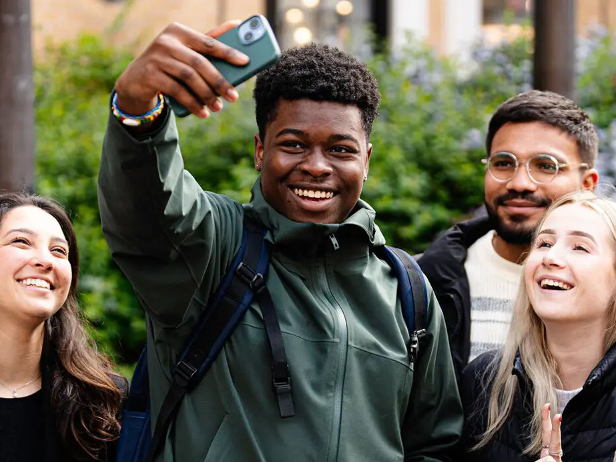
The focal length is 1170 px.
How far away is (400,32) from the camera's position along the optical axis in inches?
391

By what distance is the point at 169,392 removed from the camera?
275 cm

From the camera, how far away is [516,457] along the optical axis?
3183 millimetres

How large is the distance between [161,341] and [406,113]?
205 inches

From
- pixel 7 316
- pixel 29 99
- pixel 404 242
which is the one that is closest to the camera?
pixel 7 316

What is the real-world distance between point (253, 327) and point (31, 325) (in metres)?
0.93

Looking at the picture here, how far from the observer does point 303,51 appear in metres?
2.95

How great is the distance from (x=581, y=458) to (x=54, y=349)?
1.54 meters

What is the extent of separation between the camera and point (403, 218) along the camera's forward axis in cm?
698

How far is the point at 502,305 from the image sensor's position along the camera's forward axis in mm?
3809

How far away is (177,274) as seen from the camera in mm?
2571

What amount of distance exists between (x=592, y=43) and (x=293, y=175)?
684 cm

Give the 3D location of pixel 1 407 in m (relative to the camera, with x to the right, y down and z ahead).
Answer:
(-0.87, 0.50, 3.30)

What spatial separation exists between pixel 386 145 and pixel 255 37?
5.02 m

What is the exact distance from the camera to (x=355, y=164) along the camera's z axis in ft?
9.35

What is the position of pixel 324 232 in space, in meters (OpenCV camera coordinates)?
(0.04, 0.00, 2.80)

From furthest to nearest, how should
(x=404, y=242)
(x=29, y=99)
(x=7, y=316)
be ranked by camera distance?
1. (x=404, y=242)
2. (x=29, y=99)
3. (x=7, y=316)

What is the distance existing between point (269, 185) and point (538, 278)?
0.88m

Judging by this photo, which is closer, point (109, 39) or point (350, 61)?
point (350, 61)

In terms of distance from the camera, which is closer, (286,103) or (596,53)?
(286,103)

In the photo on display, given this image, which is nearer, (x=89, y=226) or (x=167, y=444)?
(x=167, y=444)

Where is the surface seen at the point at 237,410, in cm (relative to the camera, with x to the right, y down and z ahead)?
(-16, 41, 270)

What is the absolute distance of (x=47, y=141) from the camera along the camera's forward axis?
26.4 feet
